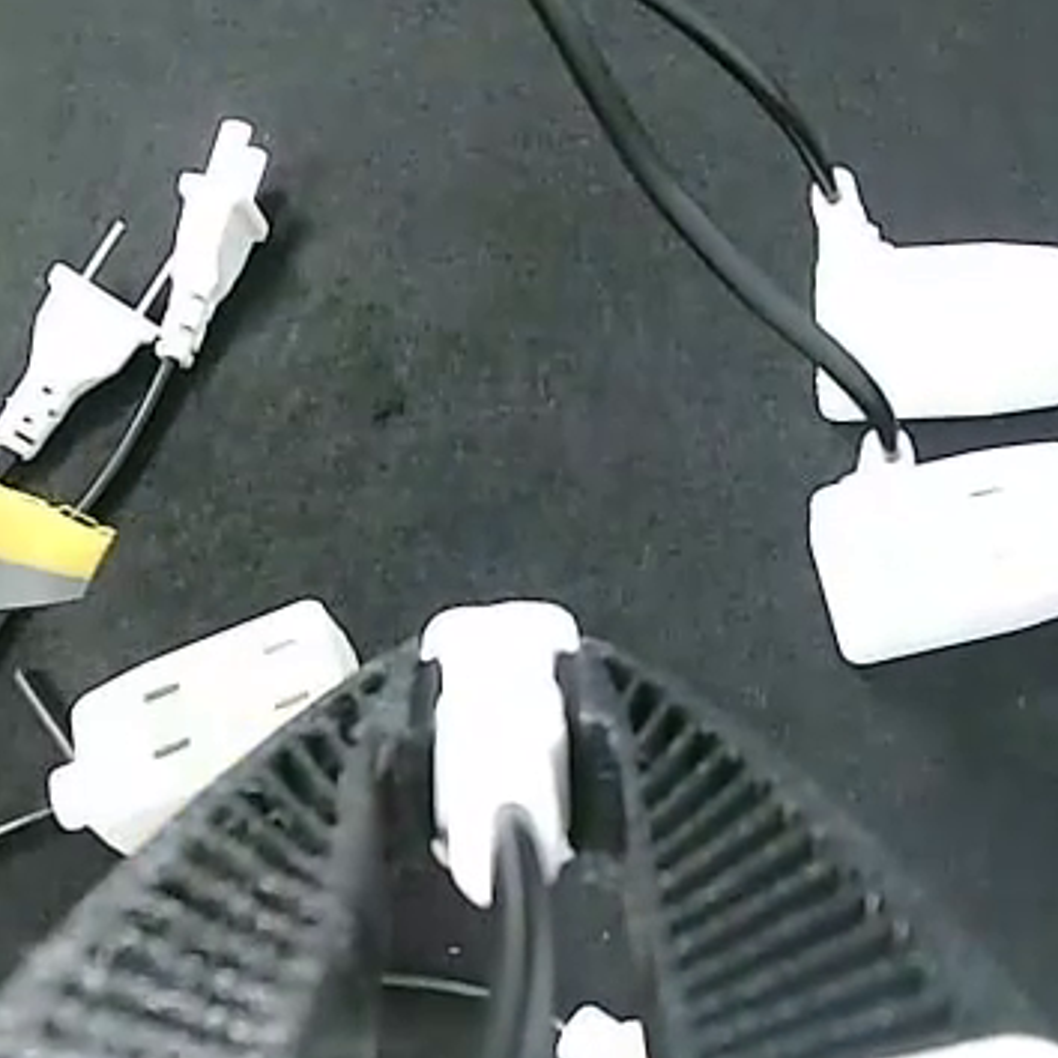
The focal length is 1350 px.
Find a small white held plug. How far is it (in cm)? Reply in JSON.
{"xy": [497, 775], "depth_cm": 11.7}
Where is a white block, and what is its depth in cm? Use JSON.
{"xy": [954, 333], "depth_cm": 25.2}
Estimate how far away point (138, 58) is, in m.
0.322
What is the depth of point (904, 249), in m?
0.282
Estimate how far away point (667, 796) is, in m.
0.109
